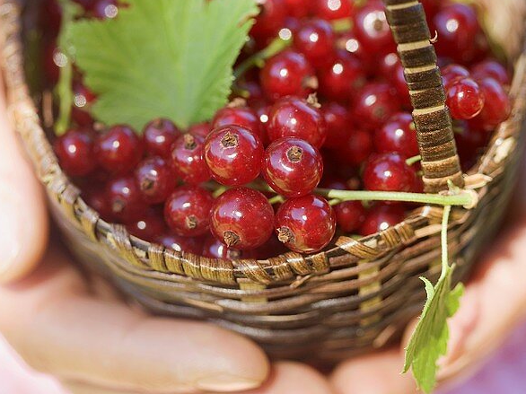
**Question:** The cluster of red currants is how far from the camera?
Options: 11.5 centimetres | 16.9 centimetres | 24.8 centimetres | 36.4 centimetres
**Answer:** 24.8 centimetres

